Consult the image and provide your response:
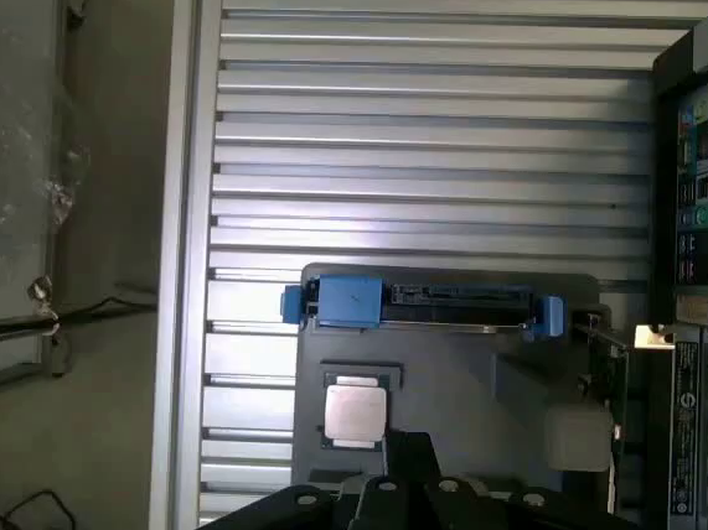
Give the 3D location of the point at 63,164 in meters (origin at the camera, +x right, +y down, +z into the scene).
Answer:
(-0.665, -0.232, 1.127)

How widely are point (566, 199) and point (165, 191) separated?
0.983 ft

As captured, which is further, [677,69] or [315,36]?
[315,36]

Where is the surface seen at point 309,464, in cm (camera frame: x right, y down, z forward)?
(-3.2, 14.2, 34.9)

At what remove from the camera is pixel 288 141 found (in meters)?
0.371

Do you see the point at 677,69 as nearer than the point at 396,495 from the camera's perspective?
No

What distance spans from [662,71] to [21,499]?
5.144 ft

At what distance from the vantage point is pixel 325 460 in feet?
1.141

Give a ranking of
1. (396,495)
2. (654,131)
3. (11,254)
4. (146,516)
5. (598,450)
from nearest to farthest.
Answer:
(396,495) → (598,450) → (654,131) → (11,254) → (146,516)

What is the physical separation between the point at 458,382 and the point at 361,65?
0.807 ft

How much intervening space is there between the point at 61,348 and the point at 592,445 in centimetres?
131.9

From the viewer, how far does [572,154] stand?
35.4 cm

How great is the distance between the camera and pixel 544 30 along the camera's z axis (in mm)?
358

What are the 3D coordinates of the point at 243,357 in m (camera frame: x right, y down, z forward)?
(-0.082, 0.068, 0.366)

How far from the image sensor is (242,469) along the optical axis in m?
0.362

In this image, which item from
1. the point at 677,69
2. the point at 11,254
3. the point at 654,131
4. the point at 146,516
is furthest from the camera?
the point at 146,516

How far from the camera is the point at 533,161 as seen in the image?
356 millimetres

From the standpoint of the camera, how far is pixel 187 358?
14.49 inches

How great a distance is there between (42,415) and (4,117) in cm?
72.5

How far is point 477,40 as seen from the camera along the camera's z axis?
0.361m

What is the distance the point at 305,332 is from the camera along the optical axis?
0.354 meters

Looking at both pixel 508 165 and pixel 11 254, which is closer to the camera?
pixel 508 165

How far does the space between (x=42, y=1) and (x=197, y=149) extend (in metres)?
1.154
